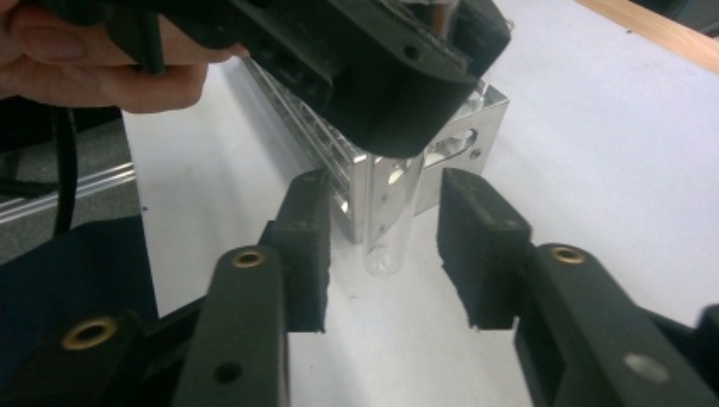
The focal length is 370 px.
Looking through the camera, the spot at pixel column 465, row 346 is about 8 in away.
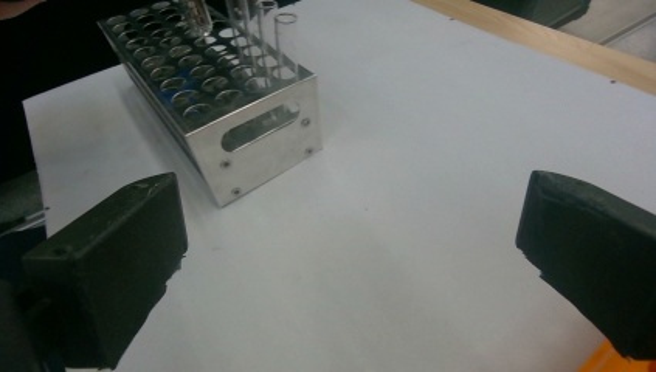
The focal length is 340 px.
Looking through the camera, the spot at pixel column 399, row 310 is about 8 in away.
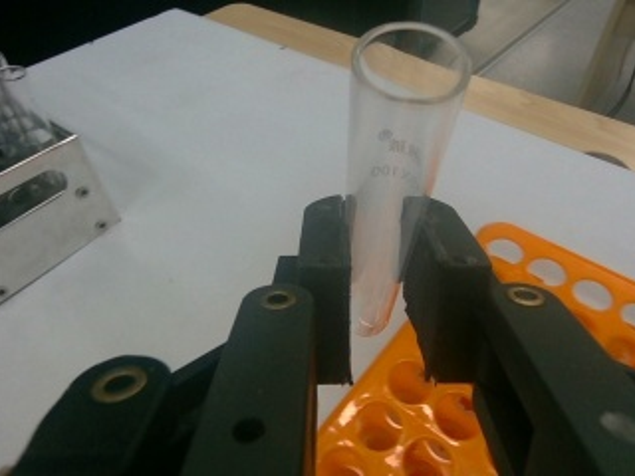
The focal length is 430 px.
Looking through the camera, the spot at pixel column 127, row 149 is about 15 in away.
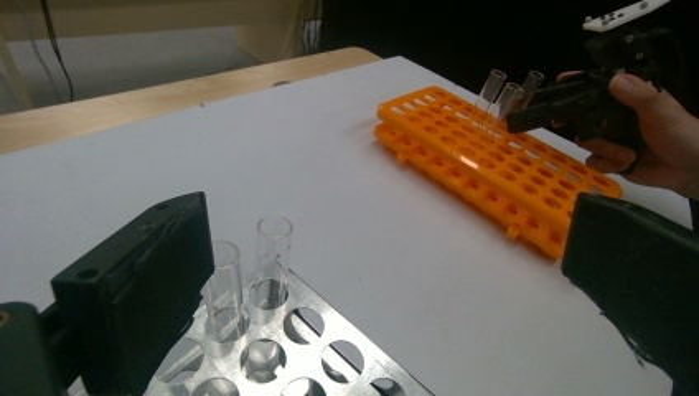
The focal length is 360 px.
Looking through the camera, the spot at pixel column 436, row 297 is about 11 in away.
